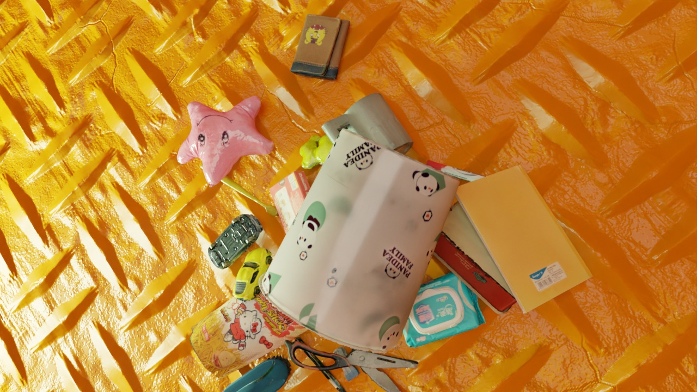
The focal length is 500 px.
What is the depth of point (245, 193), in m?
0.93
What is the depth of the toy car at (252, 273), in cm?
88.2
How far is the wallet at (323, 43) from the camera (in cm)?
92.0
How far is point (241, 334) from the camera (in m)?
0.85
